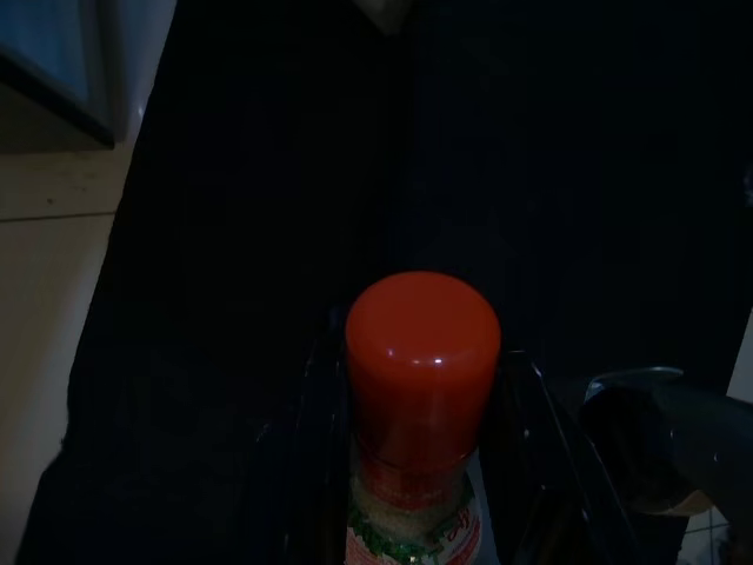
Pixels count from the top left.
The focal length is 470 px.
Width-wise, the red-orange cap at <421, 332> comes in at 23mm.
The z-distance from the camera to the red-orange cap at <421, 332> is 72mm.
